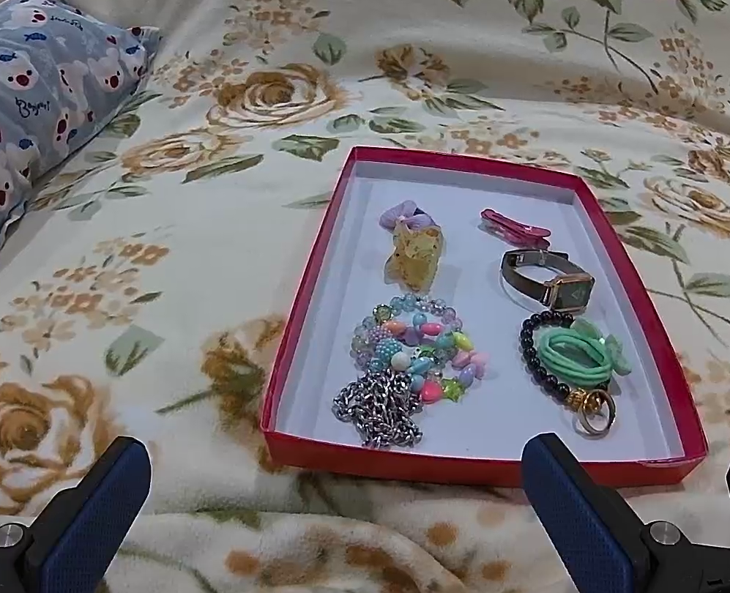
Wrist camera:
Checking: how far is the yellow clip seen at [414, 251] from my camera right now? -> 27.8 centimeters.
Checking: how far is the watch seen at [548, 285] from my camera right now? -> 26.3 centimeters.
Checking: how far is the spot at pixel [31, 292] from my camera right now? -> 32.0 centimeters.
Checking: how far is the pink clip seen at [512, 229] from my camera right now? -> 32.9 centimeters.
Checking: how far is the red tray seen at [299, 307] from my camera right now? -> 23.5 centimeters.
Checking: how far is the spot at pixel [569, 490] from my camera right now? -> 8.4 centimeters.
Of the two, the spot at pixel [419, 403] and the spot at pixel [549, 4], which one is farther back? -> The spot at pixel [549, 4].
